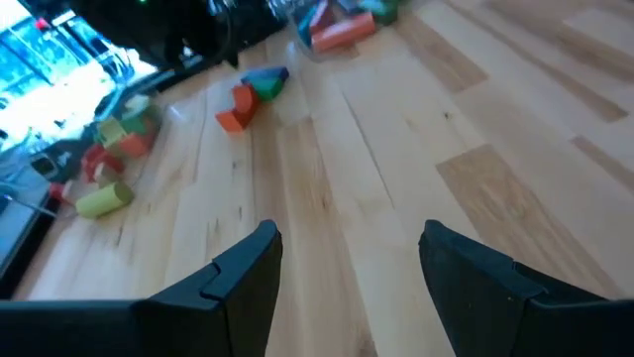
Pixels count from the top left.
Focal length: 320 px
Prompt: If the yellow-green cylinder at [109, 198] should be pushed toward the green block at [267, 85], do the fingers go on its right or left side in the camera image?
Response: Left.

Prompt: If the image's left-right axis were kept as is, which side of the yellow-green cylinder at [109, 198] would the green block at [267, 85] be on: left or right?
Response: Right.

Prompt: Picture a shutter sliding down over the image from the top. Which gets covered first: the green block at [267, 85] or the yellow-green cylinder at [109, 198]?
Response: The green block.

